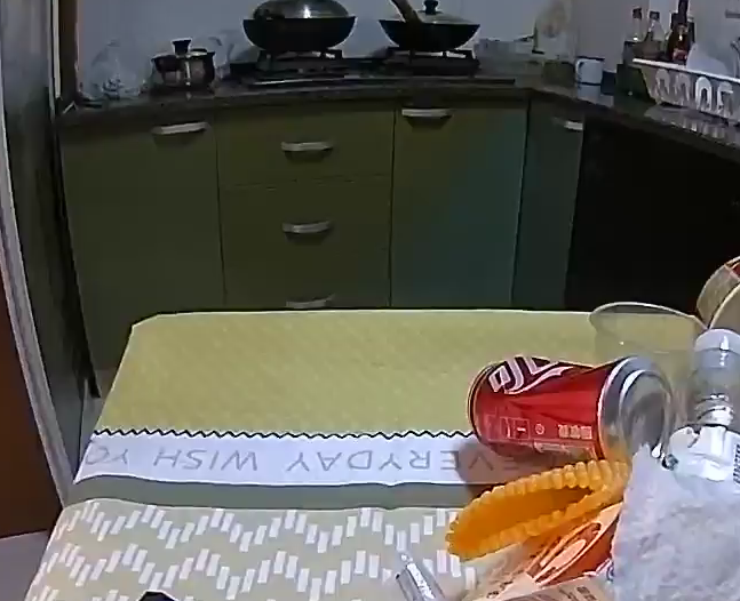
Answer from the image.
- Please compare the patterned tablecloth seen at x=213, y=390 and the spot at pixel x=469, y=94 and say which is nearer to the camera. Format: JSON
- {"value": "patterned tablecloth seen at x=213, y=390"}
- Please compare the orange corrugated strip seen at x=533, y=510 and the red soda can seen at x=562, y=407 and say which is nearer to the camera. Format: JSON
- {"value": "orange corrugated strip"}
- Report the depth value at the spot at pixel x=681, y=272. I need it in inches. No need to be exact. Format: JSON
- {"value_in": 55}
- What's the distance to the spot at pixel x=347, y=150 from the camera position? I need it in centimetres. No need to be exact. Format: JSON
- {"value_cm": 182}
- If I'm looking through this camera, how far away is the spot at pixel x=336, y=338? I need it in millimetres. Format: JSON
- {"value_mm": 535}
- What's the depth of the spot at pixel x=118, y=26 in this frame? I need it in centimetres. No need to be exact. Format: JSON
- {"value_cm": 198}
